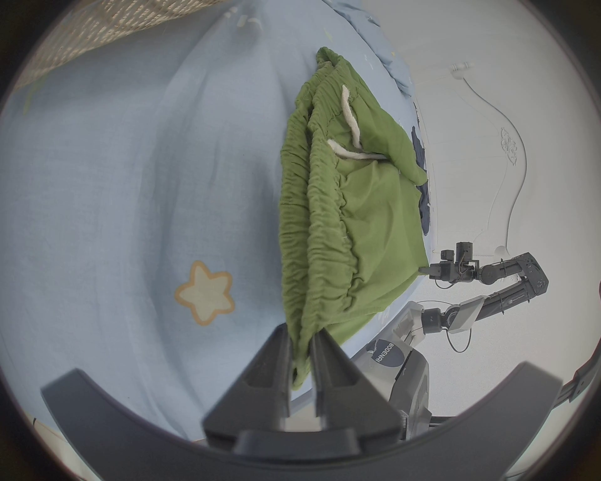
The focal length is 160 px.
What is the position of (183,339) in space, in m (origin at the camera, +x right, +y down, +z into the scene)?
(-0.069, 0.058, 0.074)

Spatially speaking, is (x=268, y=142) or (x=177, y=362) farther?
(x=268, y=142)

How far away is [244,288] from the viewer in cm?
10.3

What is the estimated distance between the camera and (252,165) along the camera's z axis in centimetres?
10.4

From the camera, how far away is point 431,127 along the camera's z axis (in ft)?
2.367

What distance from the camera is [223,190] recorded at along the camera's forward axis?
0.092 metres

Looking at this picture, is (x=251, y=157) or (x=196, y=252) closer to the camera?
(x=196, y=252)

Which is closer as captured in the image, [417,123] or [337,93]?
[337,93]

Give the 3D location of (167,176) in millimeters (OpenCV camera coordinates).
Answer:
(-72, -35, 69)

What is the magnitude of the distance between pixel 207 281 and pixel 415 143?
81.8cm

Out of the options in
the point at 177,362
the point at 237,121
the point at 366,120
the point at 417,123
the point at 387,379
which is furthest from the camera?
the point at 417,123

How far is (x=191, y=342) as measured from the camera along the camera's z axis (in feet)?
0.251

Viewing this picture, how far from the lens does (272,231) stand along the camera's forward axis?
117mm

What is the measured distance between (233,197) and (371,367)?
0.302 metres

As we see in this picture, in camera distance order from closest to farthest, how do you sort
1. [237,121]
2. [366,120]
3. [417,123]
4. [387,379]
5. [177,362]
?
[177,362]
[237,121]
[366,120]
[387,379]
[417,123]

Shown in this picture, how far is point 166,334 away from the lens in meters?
0.067

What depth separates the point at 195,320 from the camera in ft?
0.262

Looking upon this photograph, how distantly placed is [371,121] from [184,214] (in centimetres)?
17.1

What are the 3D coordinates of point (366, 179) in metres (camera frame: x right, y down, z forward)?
(0.061, -0.056, 0.138)

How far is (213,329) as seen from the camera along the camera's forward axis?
87 millimetres

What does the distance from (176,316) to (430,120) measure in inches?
54.53

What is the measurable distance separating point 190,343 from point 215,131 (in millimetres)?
133

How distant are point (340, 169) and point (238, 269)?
0.372 ft
